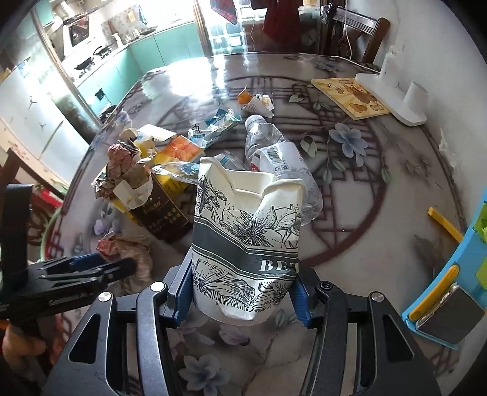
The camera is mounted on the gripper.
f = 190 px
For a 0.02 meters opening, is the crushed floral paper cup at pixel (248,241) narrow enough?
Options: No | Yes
No
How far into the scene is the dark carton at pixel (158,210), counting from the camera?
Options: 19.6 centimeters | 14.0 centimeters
19.6 centimeters
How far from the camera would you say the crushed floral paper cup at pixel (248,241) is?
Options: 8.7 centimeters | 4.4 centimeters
8.7 centimeters
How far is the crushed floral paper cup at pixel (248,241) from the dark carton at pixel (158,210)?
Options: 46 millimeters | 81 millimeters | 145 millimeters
145 millimeters
